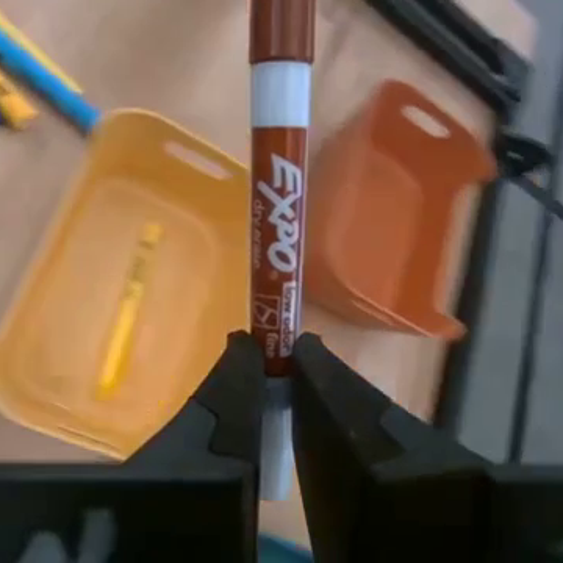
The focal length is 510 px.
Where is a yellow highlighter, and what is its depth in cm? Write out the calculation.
Location: (121, 338)
Endpoints: (105, 397), (153, 223)
Apparent span = sqrt((153 - 105)^2 + (397 - 223)^2) = 180 px
Physical span ≈ 13.3 cm
Depth = focal length * physical span / apparent span = 510 * 13.3 / 180 = 37.7 cm
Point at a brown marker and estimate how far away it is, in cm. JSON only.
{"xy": [280, 53], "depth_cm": 8.5}
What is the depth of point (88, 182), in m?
0.35
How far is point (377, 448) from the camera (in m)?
0.06
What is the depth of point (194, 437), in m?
0.06
